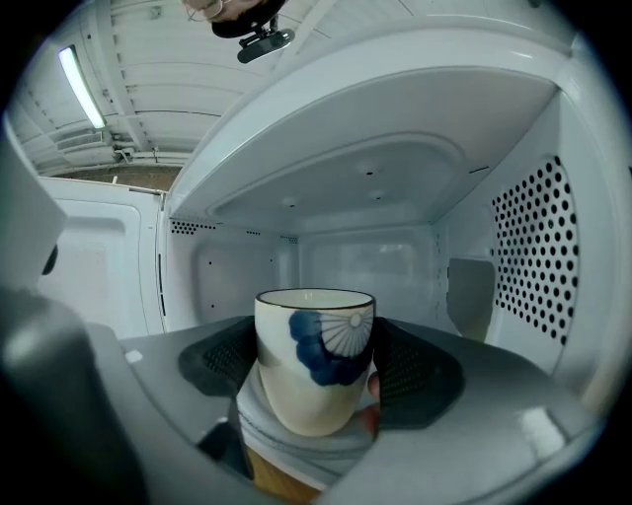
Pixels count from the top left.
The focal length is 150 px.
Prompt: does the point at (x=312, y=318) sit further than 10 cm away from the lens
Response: no

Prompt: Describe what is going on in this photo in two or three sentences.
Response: A gripper with two black fingers holds a cream-colored cup with a blue floral design in front of an open, white-walled compartment that looks like a microwave. The compartment has panels of small round holes in its walls, and its door is open on the left. Above it is a white ceiling with a bright tube light, and part of a person's head shows at the top edge.

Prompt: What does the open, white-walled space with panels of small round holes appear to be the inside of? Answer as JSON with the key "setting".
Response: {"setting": "microwave oven"}

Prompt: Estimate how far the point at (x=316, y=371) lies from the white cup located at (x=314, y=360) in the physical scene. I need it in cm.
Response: 0.7

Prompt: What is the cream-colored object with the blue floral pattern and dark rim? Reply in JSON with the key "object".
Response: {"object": "cup"}

